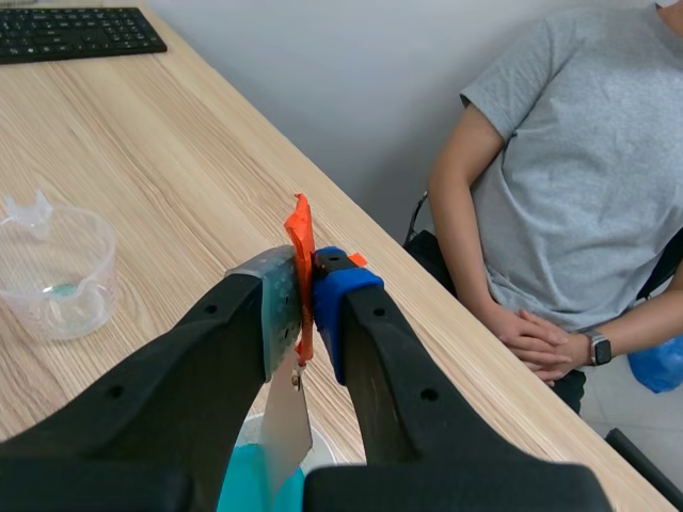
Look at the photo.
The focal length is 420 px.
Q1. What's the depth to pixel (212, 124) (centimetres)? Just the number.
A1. 61

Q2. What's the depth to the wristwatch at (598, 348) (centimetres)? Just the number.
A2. 69

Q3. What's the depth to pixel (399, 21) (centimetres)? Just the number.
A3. 79

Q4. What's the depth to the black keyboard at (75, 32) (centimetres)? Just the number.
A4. 62

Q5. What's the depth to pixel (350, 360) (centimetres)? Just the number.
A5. 10

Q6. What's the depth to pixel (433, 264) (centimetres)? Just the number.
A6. 82

